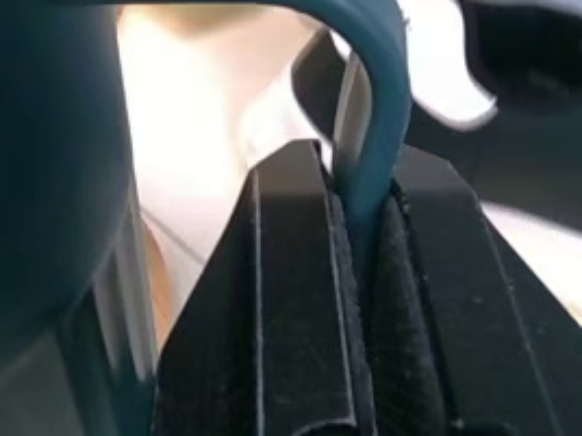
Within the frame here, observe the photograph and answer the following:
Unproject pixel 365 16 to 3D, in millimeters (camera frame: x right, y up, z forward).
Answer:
(6, 16, 67)

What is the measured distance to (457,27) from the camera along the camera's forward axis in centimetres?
29.3

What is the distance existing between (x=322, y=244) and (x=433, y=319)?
1.2 cm

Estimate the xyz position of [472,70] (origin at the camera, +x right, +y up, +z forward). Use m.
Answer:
(0.063, 0.052, 0.300)

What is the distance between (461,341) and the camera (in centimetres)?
6.5

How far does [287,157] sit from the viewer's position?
0.288ft

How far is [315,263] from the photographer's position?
0.072 meters

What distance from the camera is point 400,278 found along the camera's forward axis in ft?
0.237

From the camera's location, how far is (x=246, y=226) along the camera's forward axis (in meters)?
0.080

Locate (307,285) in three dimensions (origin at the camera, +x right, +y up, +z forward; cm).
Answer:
(0.1, -0.5, 6.9)

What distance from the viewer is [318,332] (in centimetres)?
6.5

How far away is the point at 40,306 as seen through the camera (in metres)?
0.082

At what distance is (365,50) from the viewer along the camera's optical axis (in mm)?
68
